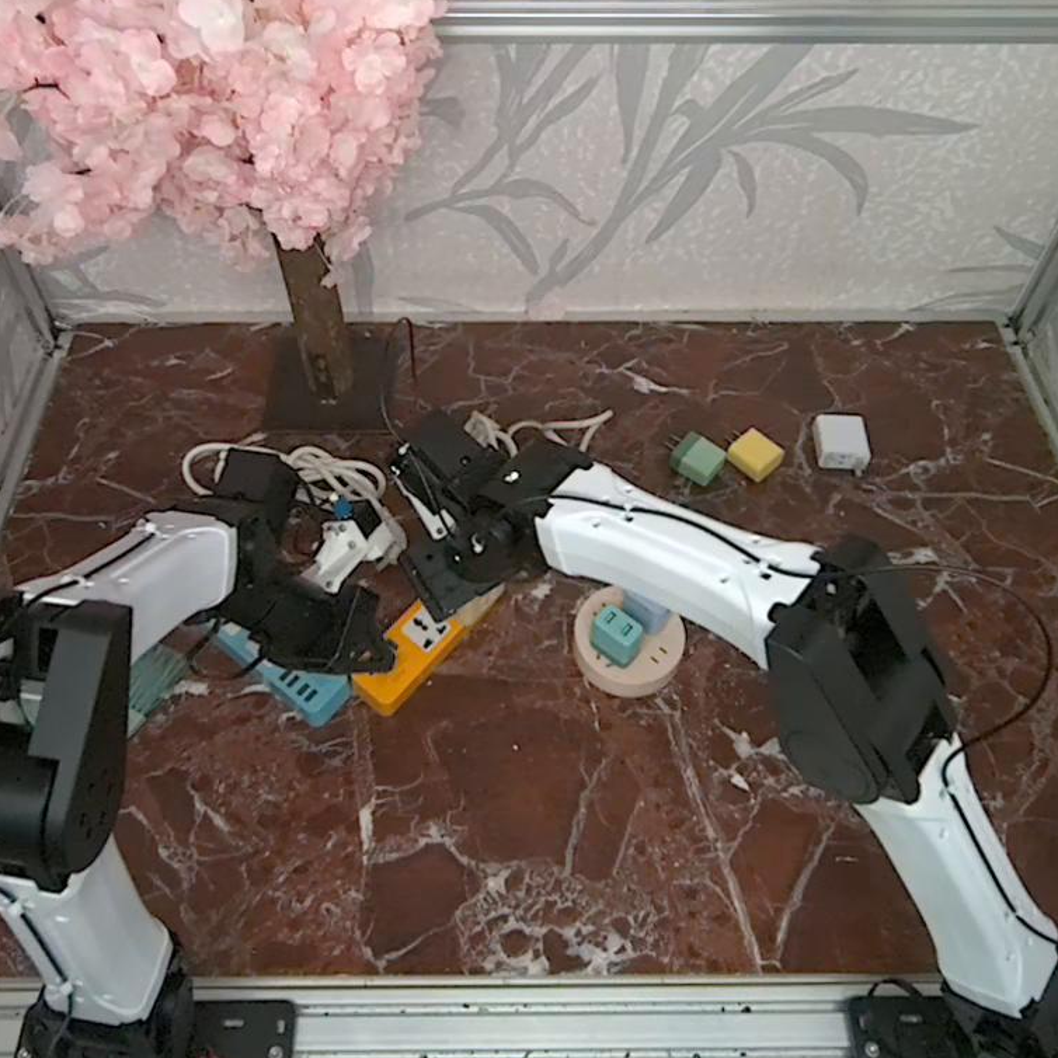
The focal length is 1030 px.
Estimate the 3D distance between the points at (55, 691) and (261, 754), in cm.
44.0
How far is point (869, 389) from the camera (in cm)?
116.3
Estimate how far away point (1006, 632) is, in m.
0.97
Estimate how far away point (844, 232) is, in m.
1.19
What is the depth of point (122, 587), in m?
0.56
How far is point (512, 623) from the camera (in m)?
0.97
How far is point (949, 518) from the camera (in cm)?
106.1
